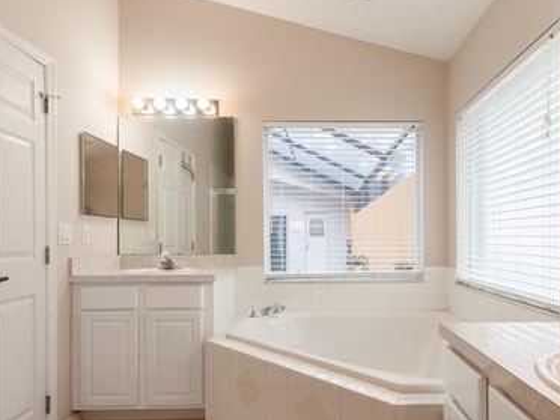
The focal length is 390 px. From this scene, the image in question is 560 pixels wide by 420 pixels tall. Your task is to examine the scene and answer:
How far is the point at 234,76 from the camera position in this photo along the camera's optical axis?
3.10 metres

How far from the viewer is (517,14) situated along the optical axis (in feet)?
6.04

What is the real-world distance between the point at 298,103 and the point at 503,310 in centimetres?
203

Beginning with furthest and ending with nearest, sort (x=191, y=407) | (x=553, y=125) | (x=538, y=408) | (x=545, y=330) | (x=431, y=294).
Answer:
(x=431, y=294), (x=191, y=407), (x=553, y=125), (x=545, y=330), (x=538, y=408)

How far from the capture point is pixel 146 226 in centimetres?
304

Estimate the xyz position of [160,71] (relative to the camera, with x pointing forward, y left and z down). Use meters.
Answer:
(3.15, 0.85, -1.01)

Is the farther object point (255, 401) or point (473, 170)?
point (473, 170)

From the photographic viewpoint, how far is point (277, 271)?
118 inches

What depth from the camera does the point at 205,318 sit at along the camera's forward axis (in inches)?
93.8

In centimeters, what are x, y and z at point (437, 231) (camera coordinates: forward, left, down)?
(284, -122, 16)

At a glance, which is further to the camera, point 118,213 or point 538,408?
point 118,213

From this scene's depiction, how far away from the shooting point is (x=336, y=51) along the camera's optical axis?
3006 millimetres

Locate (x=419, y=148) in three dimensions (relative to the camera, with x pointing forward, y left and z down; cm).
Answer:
(293, -109, -47)

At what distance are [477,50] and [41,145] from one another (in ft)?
8.30

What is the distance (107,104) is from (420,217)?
7.90ft

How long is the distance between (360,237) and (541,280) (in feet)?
4.74

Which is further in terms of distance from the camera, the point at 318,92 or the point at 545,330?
the point at 318,92

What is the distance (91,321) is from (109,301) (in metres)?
0.15

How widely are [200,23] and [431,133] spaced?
1.91 meters

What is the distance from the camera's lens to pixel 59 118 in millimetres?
2462

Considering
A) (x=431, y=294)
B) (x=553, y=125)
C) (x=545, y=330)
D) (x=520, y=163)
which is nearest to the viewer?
(x=545, y=330)

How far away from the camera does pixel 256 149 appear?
3.05 meters

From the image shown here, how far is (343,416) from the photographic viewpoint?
1.40 metres
